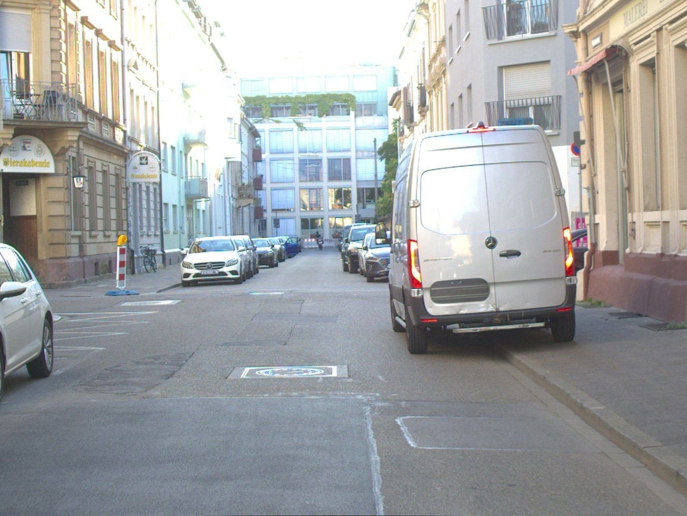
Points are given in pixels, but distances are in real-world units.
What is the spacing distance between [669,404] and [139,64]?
4412 cm

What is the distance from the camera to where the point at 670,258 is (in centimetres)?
2032

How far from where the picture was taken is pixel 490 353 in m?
17.7

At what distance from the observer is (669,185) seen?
21446 mm

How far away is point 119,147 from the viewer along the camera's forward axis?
160 feet

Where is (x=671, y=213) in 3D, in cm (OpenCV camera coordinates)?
(456, -61, 2055)

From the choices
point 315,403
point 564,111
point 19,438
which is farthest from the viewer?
point 564,111

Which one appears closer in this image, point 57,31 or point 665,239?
point 665,239

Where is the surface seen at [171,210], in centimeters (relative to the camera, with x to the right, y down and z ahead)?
(-745, -203, 6356)

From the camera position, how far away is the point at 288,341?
19.7 m

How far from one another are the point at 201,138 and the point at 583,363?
201 feet

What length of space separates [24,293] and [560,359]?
5.88 m

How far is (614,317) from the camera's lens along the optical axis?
820 inches

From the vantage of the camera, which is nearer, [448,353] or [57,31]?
[448,353]

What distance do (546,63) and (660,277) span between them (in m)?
19.7

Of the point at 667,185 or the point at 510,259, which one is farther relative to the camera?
the point at 667,185

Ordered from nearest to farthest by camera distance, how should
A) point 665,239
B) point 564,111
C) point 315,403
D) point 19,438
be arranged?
1. point 19,438
2. point 315,403
3. point 665,239
4. point 564,111

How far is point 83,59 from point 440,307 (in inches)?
1090

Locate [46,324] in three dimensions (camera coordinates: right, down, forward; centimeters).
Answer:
(-299, 67, 1478)

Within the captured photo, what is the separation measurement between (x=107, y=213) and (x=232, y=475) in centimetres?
3835

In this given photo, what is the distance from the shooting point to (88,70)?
42745 mm

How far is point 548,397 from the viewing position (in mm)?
13332

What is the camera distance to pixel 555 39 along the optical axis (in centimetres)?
3906
